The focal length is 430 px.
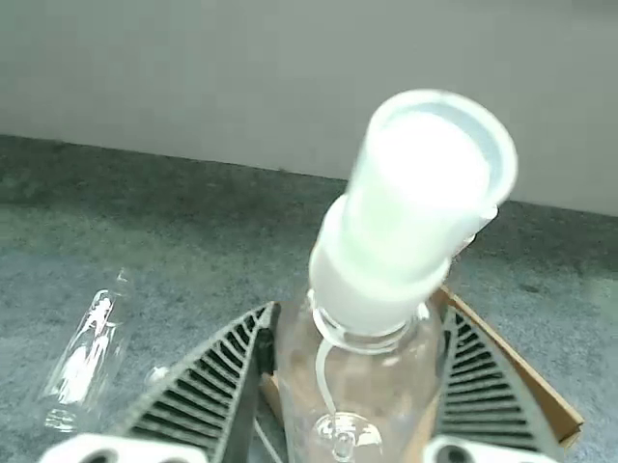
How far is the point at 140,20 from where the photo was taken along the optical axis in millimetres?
388

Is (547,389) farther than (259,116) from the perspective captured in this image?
No

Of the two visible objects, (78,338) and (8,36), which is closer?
(78,338)

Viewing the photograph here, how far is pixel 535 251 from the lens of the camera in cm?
44.0

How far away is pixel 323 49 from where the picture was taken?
0.398 m

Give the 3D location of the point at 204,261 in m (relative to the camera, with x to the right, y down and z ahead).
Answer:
(-0.099, 0.025, 0.373)

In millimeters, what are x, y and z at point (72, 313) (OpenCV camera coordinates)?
(-182, 60, 321)

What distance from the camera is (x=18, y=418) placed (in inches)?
10.42

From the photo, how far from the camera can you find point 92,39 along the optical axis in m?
0.399

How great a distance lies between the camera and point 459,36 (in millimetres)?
390

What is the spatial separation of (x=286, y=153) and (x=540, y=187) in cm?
28.2

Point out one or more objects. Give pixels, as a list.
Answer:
- clear bottle [372,395]

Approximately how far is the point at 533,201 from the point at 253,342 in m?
0.468

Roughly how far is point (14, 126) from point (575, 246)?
0.599 m

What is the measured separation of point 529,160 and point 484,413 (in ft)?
1.424

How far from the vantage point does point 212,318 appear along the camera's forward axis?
0.333 m

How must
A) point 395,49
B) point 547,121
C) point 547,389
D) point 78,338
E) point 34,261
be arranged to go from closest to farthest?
point 547,389
point 78,338
point 34,261
point 395,49
point 547,121

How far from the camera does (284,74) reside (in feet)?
1.354
